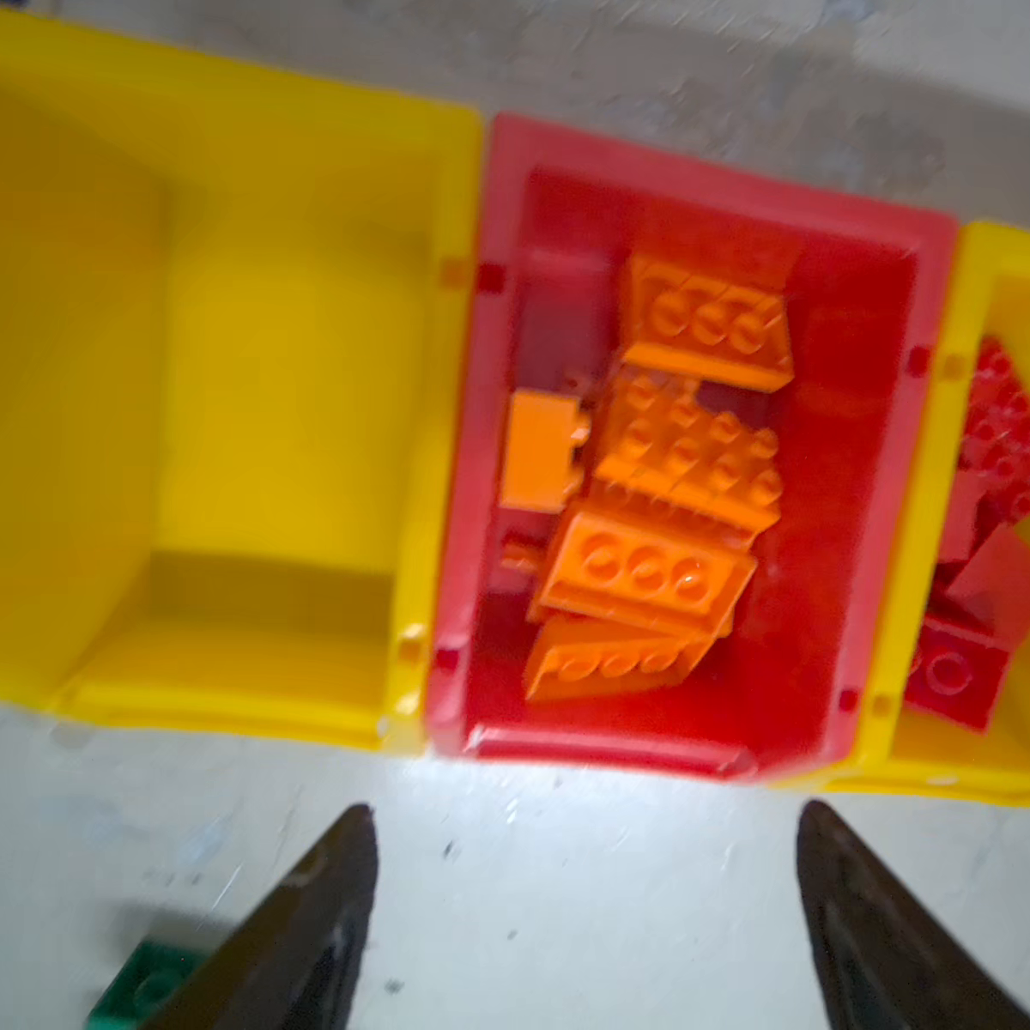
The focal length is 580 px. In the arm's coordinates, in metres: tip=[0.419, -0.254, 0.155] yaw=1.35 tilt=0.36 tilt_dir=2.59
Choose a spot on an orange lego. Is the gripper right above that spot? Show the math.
Orange lego: pixel (699, 327)
Spot straight below the gripper: (545, 622)
Gap right in the picture ≈ 0.053 m
Gap up in the picture ≈ 0.091 m
Picture right, in the arm's axes = (cos(yaw), sin(yaw)) = (cos(1.35), sin(1.35)) = (0.219, 0.976)
Picture up, in the arm's axes = (-sin(yaw), cos(yaw)) = (-0.976, 0.219)
Move = gap right * picture right + gap up * picture up = 0.053 * (0.219, 0.976) + 0.091 * (-0.976, 0.219) = (-0.077, 0.072) m
Goal = tip + move = (0.419, -0.254) + (-0.077, 0.072) = (0.342, -0.182) m
Distance to move = sqrt((-0.077)^2 + 0.072^2) = 0.105 m
Lined up (within 0.02 m)? 0.105 >= 0.02, so no
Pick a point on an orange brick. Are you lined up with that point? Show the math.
Orange brick: pixel (591, 656)
Spot straight below the gripper: (545, 622)
Gap right in the picture ≈ 0.016 m
Gap up in the picture ≈ -0.013 m
Picture right, in the arm's axes = (cos(yaw), sin(yaw)) = (cos(1.35), sin(1.35)) = (0.219, 0.976)
Picture up, in the arm's axes = (-sin(yaw), cos(yaw)) = (-0.976, 0.219)
Move = gap right * picture right + gap up * picture up = 0.016 * (0.219, 0.976) + (-0.013) * (-0.976, 0.219) = (0.016, 0.013) m
Goal = tip + move = (0.419, -0.254) + (0.016, 0.013) = (0.435, -0.241) m
Distance to move = sqrt(0.016^2 + 0.013^2) = 0.021 m
Lined up (within 0.02 m)? 0.021 >= 0.02, so no
